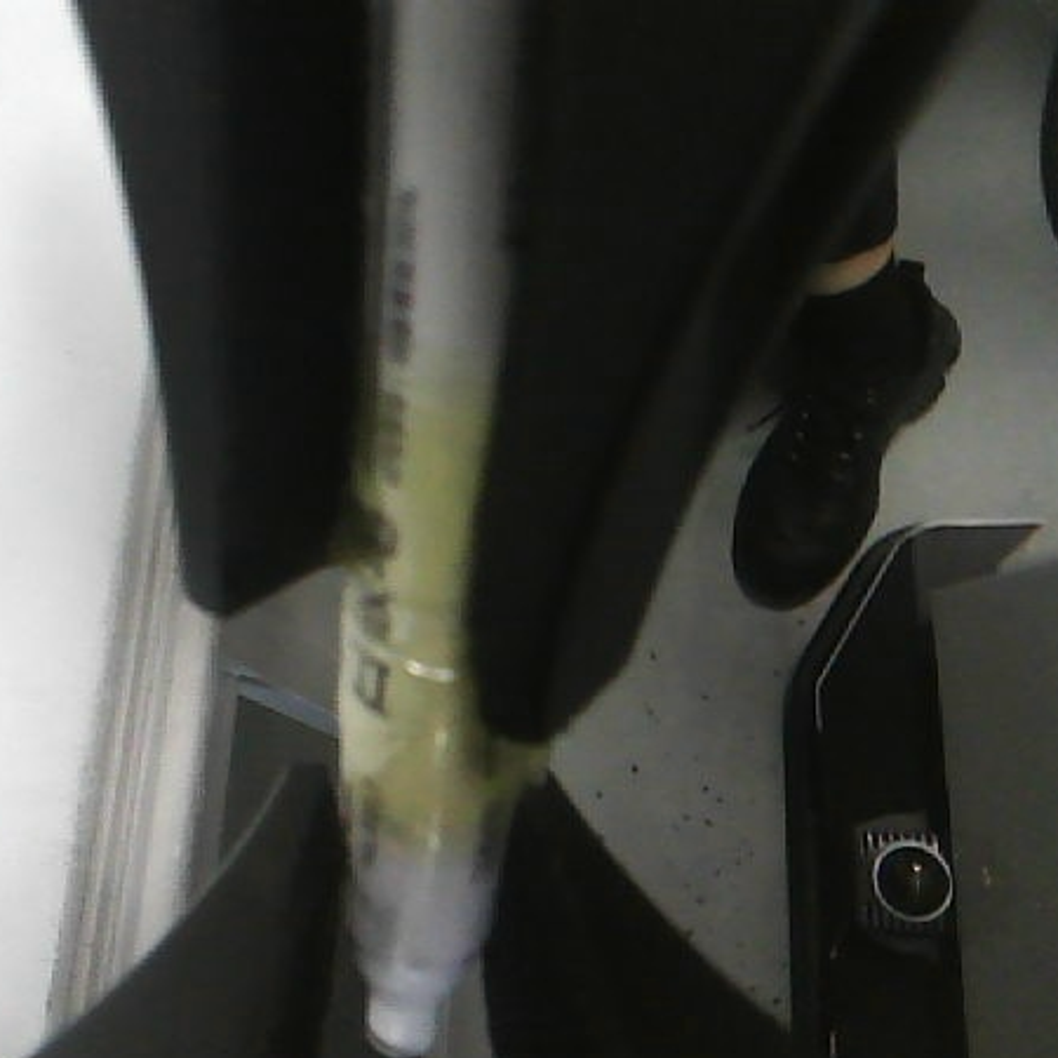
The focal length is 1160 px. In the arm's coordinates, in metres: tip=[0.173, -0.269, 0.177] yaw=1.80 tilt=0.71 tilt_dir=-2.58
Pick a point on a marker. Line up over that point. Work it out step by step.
Marker: pixel (414, 706)
Going straight down, the gripper lands at: (413, 847)
Gap right in the image ≈ 0.009 m
Gap up in the image ≈ 0.008 m
Image right, in the arm's axes = (cos(yaw), sin(yaw)) = (cos(1.80), sin(1.80)) = (-0.227, 0.974)
Image up, in the arm's axes = (-sin(yaw), cos(yaw)) = (-0.974, -0.227)
Move = gap right × image right + gap up × image up = 0.009 × (-0.227, 0.974) + 0.008 × (-0.974, -0.227) = (-0.010, 0.007) m
Goal = tip + move = (0.173, -0.269) + (-0.010, 0.007) = (0.163, -0.262) m
Length of the move = √((-0.010)² + 0.007²) = 0.012 m
Lined up before the move (within 0.02 m)? 0.012 < 0.02, so yes
